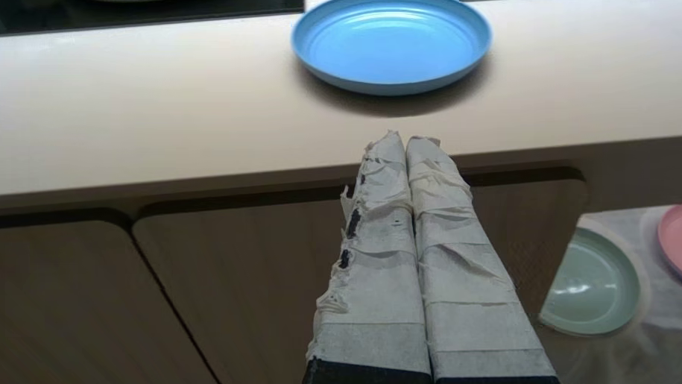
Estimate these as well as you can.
[request] Which is the more faraway one, point <13, 226> or the light blue plate at pixel <390, 39>?
a. the light blue plate at pixel <390, 39>
b. point <13, 226>
[reply] a
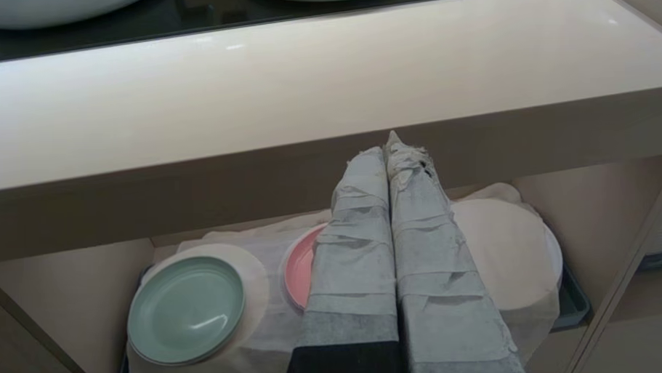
[request] Which is the more faraway one, the mint green plate at pixel <187, 309> or point <352, 17>?
a. point <352, 17>
b. the mint green plate at pixel <187, 309>
[reply] b
